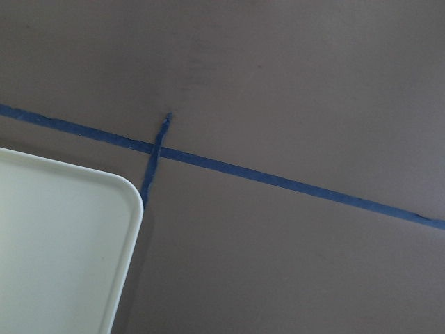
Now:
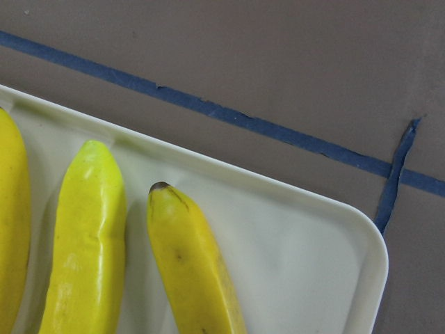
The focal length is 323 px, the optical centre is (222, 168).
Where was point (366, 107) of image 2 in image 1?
[134, 106]
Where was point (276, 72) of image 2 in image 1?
[67, 83]
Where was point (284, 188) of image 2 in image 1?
[75, 167]
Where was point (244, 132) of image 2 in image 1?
[46, 129]
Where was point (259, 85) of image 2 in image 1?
[55, 94]
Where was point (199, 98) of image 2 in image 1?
[9, 106]
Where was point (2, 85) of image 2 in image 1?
out of view
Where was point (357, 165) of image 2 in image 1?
[129, 147]
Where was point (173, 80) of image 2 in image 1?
out of view
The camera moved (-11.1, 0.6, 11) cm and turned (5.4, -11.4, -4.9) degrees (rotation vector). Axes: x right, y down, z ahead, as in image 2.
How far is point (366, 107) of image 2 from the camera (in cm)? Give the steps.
In image 1: (134, 106)
Lens distortion: small
Without the rotation = (134, 106) rotated by (-5.4, 11.4, 4.9) degrees = (205, 134)
Shift in x = 205 − 366 = -161 px
Pixels from centre = 205 − 222 = -17 px
Depth = (focal length × move right − pixels from centre × move ahead) ÷ shift = (323 × (-11.1) − (-17) × 11) ÷ (-161) = (-3585.3 − (-187)) ÷ (-161) = -3398.3 ÷ (-161) = 21.1 cm
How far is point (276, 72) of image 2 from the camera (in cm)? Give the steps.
In image 1: (67, 83)
Lens distortion: small
Without the rotation = (67, 83) rotated by (-5.4, 11.4, 4.9) degrees = (148, 110)
Shift in x = 148 − 276 = -128 px
Pixels from centre = 148 − 222 = -74 px
Depth = (focal length × move right − pixels from centre × move ahead) ÷ shift = (323 × (-11.1) − (-74) × 11) ÷ (-128) = (-3585.3 − (-814)) ÷ (-128) = -2771.3 ÷ (-128) = 21.7 cm
